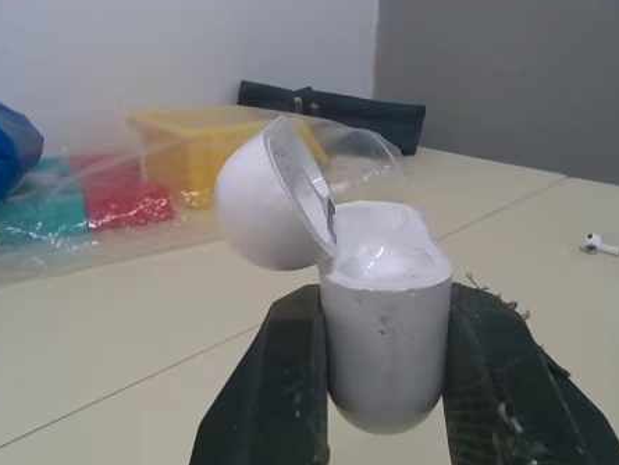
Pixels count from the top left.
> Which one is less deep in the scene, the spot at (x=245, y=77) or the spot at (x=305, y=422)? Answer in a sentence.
When the spot at (x=245, y=77) and the spot at (x=305, y=422) are compared by distance to the camera, the closer is the spot at (x=305, y=422).
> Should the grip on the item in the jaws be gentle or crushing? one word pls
Gentle
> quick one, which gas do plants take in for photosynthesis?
Carbon dioxide
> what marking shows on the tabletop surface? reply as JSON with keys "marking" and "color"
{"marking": "thin straight lines", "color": "dark"}
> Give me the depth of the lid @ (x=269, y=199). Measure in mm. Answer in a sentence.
The range from the camera to the lid @ (x=269, y=199) is 79 mm.
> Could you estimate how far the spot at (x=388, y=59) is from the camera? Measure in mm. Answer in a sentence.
Looking through the camera, the spot at (x=388, y=59) is about 950 mm away.
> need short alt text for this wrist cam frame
Gripper holding an open white case over a table
